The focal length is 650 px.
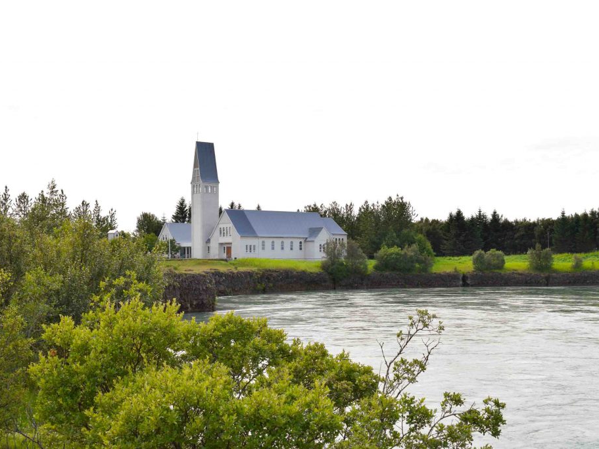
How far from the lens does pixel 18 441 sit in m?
12.8

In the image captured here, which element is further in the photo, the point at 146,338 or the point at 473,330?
the point at 473,330

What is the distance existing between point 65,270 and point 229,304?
3649 centimetres

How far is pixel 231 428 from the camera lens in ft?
22.1

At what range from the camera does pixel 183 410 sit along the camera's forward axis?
6739 mm

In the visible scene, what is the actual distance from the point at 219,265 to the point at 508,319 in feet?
143

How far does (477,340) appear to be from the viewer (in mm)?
29557

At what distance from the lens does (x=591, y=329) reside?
3256cm

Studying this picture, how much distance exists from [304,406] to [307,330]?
25.8 metres

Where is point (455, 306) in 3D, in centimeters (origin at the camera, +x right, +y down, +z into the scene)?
(1160, 610, 4853)

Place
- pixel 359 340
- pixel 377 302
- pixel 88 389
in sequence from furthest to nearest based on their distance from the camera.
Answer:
pixel 377 302 → pixel 359 340 → pixel 88 389

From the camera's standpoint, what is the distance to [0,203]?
3098cm

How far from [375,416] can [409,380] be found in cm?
184

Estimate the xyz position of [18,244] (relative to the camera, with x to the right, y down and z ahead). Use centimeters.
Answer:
(-734, 52, 1696)

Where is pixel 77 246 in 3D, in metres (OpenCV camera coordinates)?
(-7.24, 0.71, 21.16)

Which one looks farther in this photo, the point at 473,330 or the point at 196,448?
the point at 473,330

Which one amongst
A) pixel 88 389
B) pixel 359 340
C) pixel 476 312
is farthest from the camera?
pixel 476 312

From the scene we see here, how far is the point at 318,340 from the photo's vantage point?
94.9ft

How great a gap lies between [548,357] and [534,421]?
9.69 meters

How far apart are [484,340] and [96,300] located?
22.2 meters

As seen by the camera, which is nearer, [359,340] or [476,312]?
[359,340]

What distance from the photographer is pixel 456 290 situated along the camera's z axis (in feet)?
244

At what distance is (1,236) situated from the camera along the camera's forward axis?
1681 cm
